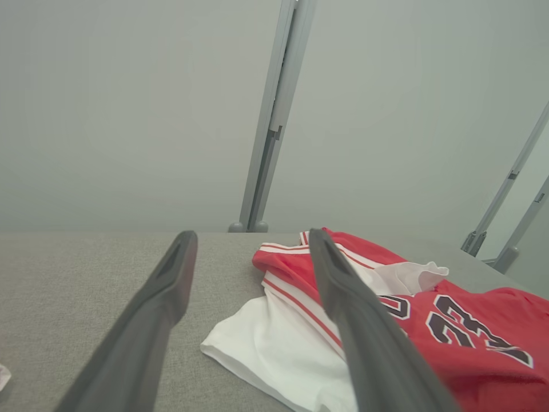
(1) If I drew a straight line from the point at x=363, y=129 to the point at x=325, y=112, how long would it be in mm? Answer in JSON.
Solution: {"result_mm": 122}
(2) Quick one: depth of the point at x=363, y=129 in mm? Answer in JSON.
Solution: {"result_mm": 733}
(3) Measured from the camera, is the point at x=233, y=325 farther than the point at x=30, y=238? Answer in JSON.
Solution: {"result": false}
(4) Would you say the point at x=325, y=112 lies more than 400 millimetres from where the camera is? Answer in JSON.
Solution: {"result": true}
